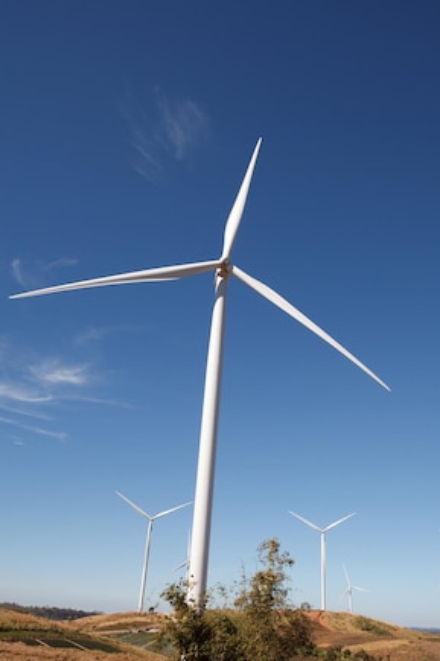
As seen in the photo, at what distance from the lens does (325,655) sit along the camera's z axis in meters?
67.8

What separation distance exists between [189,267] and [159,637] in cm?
1869

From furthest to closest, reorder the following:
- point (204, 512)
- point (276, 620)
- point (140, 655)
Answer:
1. point (140, 655)
2. point (276, 620)
3. point (204, 512)

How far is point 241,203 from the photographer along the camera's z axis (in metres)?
34.3

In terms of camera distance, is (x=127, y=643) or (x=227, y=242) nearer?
(x=227, y=242)

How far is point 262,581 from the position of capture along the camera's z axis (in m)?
32.0

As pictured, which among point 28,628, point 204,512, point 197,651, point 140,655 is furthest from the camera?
point 28,628

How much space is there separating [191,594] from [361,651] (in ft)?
206

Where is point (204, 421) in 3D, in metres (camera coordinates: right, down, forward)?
(-0.63, 4.03, 26.08)

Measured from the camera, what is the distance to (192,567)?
22987 millimetres

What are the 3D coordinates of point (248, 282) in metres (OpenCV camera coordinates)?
(1.68, -2.70, 32.63)

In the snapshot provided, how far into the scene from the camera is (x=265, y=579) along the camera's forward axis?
1260 inches

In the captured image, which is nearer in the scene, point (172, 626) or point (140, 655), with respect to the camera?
point (172, 626)

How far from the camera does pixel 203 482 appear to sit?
81.0 feet

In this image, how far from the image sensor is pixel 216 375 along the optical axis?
89.1ft

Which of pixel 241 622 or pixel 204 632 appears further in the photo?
pixel 241 622

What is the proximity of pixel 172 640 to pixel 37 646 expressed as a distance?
4174cm

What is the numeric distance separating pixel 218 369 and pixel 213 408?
6.84ft

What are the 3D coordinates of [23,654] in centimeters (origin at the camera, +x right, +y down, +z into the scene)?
(-1451, 2407, 4454)

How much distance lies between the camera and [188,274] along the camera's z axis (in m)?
32.6

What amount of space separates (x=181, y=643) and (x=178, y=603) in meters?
1.09

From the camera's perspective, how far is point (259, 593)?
3170cm

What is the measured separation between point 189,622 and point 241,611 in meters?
15.0
